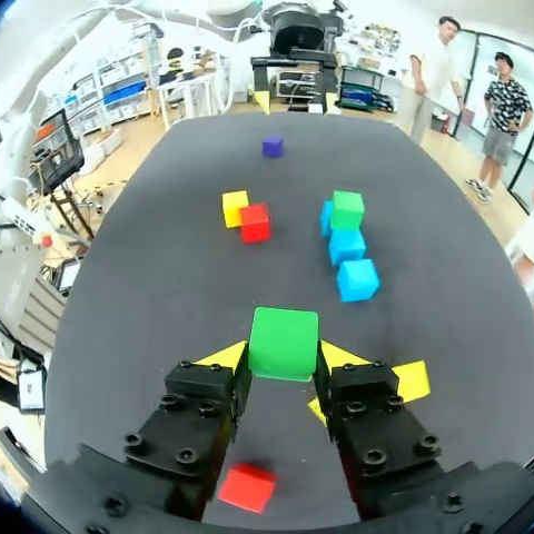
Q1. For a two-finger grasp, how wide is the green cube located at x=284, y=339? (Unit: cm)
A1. about 3cm

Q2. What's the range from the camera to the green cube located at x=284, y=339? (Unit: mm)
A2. about 94mm

